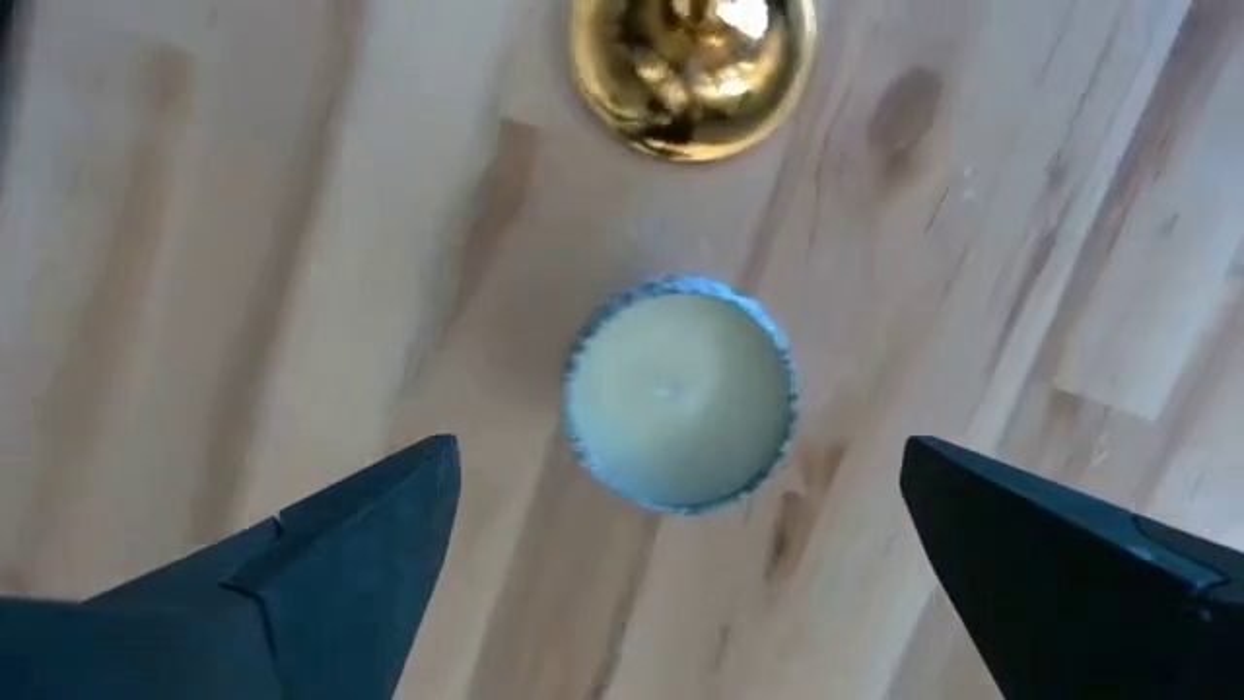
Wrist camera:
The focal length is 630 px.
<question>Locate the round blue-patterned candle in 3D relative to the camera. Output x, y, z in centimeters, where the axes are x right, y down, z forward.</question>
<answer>(1.2, 0.5, 16.5)</answer>
